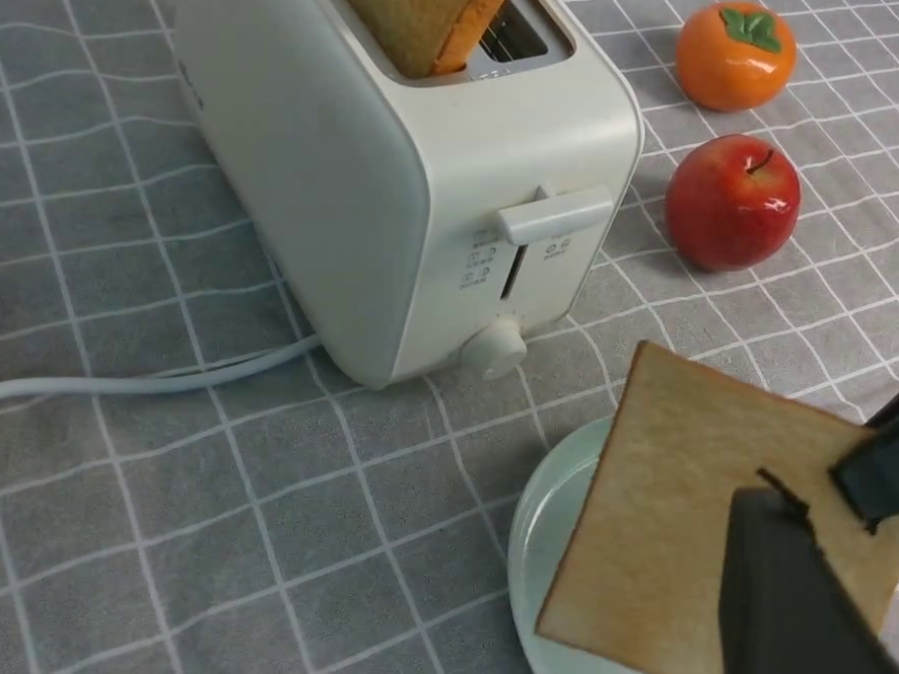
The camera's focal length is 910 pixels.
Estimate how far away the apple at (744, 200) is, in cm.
53.7
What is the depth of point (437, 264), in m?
0.364
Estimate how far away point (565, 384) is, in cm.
50.2
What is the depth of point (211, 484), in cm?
39.7
